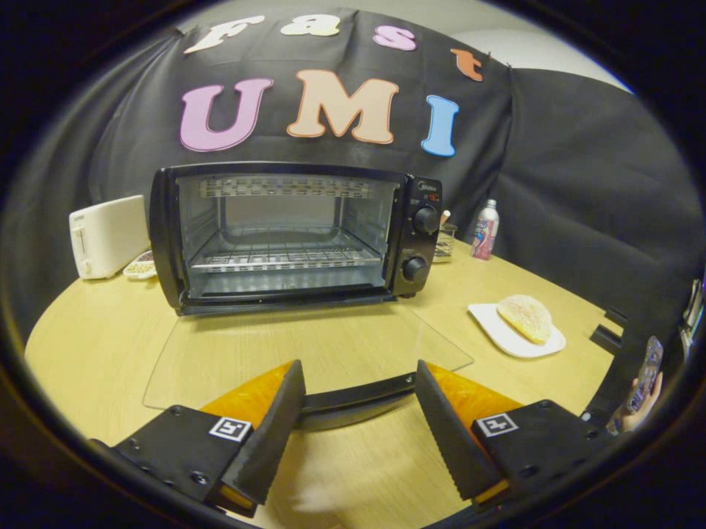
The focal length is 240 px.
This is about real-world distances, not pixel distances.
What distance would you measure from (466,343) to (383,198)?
239mm

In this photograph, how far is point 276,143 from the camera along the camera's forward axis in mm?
604

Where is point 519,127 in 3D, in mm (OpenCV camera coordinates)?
(769, -758, 740)

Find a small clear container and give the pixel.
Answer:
(445, 242)

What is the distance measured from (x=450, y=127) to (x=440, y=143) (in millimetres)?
106

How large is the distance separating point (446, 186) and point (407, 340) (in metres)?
0.802

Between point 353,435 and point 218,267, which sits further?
point 218,267

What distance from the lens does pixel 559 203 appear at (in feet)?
2.236

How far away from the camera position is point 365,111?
63.4cm

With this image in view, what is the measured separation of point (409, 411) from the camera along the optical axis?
158 mm

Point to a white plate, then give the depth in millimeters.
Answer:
(511,339), 253 millimeters

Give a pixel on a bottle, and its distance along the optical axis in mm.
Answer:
[485,229], 606 mm

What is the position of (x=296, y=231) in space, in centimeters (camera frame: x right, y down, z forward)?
(-10.9, -7.4, 44.8)

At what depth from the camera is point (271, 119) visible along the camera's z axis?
0.563m

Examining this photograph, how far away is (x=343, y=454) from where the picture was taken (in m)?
0.115

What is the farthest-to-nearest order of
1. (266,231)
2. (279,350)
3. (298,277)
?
1. (266,231)
2. (298,277)
3. (279,350)

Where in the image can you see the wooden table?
(92, 345)

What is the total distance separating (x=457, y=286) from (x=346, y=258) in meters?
0.258

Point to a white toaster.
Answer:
[107,235]

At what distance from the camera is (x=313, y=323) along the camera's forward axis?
0.909 ft

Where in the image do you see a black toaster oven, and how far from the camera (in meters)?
(294, 235), 0.439 meters

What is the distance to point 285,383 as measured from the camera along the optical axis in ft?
0.353

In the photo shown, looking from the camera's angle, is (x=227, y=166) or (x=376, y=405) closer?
(x=376, y=405)
